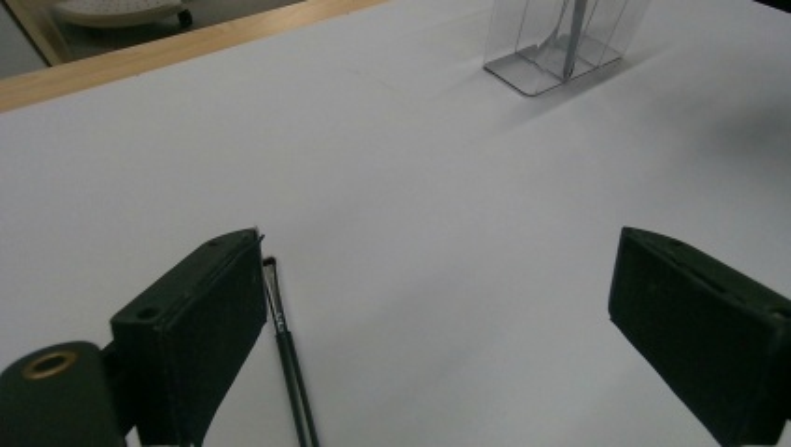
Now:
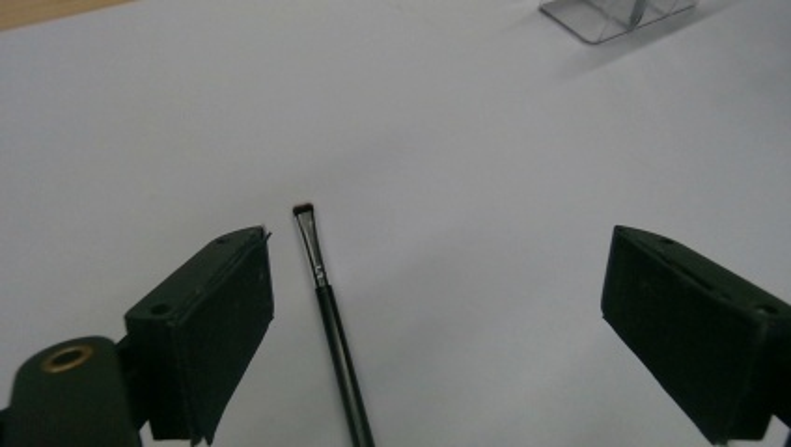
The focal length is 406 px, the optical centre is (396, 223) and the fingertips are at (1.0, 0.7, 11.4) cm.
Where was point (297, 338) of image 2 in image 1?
[260, 385]
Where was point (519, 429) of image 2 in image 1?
out of view
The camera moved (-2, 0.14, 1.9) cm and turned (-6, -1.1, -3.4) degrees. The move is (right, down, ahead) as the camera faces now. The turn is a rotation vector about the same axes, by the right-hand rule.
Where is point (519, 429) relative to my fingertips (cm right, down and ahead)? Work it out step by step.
Same point in image 1: out of view, so can't triangulate
Depth ~ 15.0 cm
Right of the camera = (x - centre x) * depth / focal length = (519 - 396) * 15.0 / 406 = 4.5 cm
Down from the camera = (y - centre y) * depth / focal length = (429 - 223) * 15.0 / 406 = 7.6 cm
Offset = (right, down, depth) - fingertips = (4.5, 7.6, 15.0) - (1.0, 0.7, 11.4) = (3.5, 6.9, 3.6) cm
Between the fingers? no
